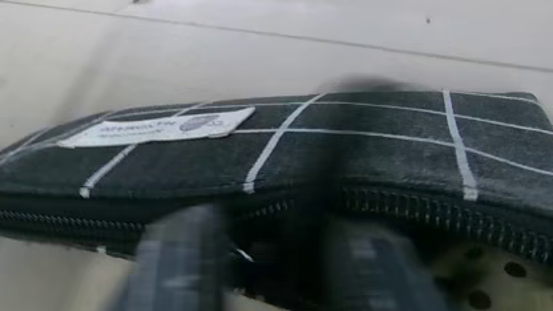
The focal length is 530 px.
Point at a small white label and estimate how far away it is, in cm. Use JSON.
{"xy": [154, 126], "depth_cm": 14.0}
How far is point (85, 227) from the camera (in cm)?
10.7
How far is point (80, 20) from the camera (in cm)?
29.7
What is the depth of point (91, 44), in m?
0.282
